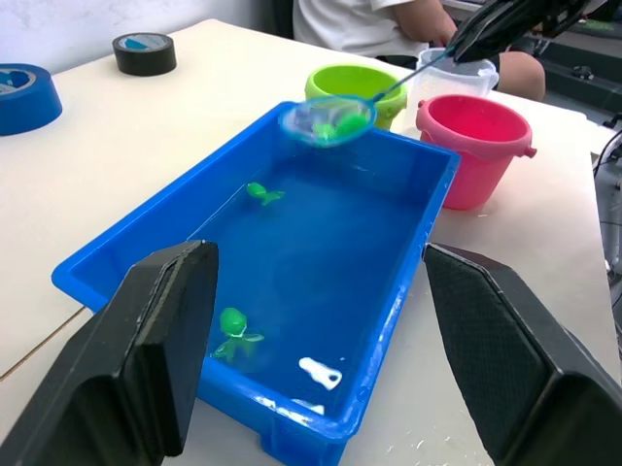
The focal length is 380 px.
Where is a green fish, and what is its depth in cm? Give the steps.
Location: (256, 189)
Edges: (246, 189), (276, 199)
Size in pixels = sqrt((276 - 246)^2 + (199 - 189)^2) = 32 px
Actual size ≈ 3.0 cm
Distance from the camera = focal length * actual size / size in pixels = 380 * 3.0 / 32 = 35.6 cm
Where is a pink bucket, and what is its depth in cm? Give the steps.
Location: (476, 116)
Edges: (462, 95), (494, 188)
Size in pixels = sqrt((494 - 462)^2 + (188 - 95)^2) = 98 px
Actual size ≈ 9.8 cm
Distance from the camera = focal length * actual size / size in pixels = 380 * 9.8 / 98 = 38.0 cm
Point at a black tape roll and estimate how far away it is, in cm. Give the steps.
Location: (146, 53)
Edges: (115, 54), (174, 54)
Size in pixels = 174 - 115 = 59 px
Actual size ≈ 8.6 cm
Distance from the camera = focal length * actual size / size in pixels = 380 * 8.6 / 59 = 55.4 cm
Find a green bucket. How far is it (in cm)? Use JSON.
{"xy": [342, 80], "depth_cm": 42.2}
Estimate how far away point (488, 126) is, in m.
0.384
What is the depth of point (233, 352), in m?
0.233
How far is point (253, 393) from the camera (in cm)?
16.3
